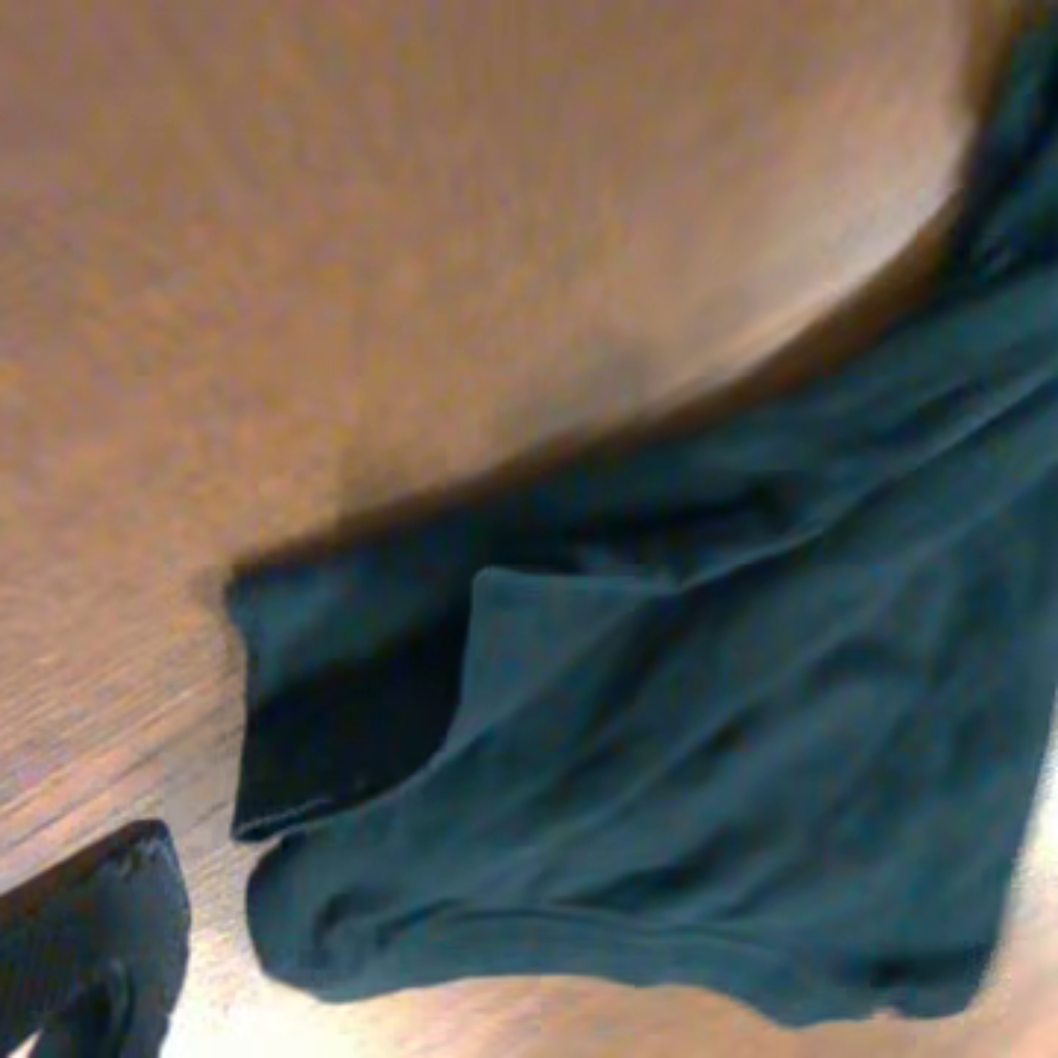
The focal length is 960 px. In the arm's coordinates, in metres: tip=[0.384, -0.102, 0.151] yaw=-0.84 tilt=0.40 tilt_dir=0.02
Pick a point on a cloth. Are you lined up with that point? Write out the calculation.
Cloth: pixel (650, 703)
Spot straight below the gripper: (479, 574)
Error right in the image ≈ 0.049 m
Error up in the image ≈ -0.043 m
Image right, in the arm's axes = (cos(yaw), sin(yaw)) = (cos(-0.84), sin(-0.84)) = (0.667, -0.745)
Image up, in the arm's axes = (-sin(yaw), cos(yaw)) = (0.745, 0.667)
Move = error right · image right + error up · image up = 0.049 · (0.667, -0.745) + (-0.043) · (0.745, 0.667) = (0.001, -0.065) m
New position = tip + move = (0.384, -0.102) + (0.001, -0.065) = (0.385, -0.167) m
Distance to move = √(0.001² + (-0.065)²) = 0.065 m
Lined up (within 0.02 m)? 0.065 ≥ 0.02, so no
